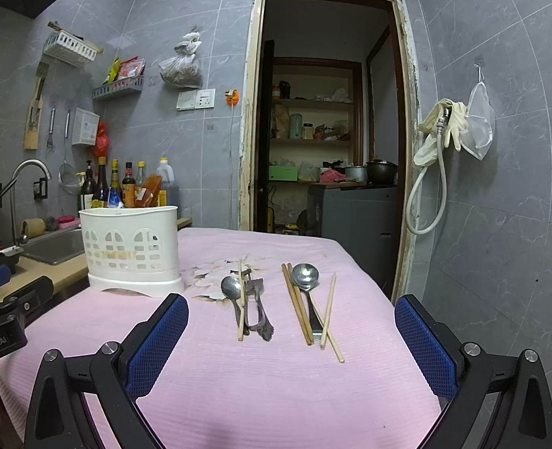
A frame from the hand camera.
From the camera, how far is pixel <322, 105>? -> 211.2 cm.
Find the depth of pixel <208, 200>. -> 99.4 cm.
How far off is pixel <390, 195> from whoever took this picture? -> 132.4 cm.
